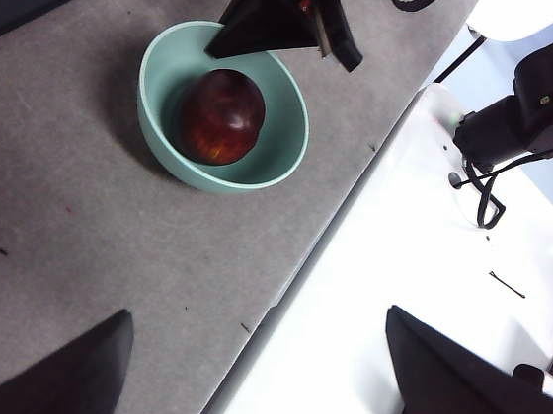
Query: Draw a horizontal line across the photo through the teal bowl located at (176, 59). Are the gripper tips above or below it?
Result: below
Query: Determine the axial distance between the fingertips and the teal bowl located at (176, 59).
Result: 9.0 inches
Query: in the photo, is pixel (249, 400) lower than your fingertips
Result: yes
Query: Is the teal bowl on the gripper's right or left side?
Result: left
